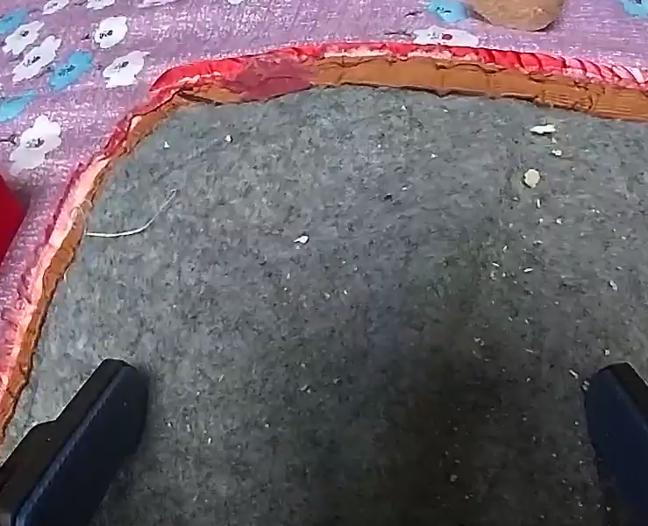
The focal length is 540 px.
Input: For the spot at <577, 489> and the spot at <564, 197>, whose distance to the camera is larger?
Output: That's the spot at <564, 197>.
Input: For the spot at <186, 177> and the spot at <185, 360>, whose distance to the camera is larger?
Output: That's the spot at <186, 177>.
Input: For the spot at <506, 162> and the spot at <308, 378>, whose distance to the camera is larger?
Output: That's the spot at <506, 162>.
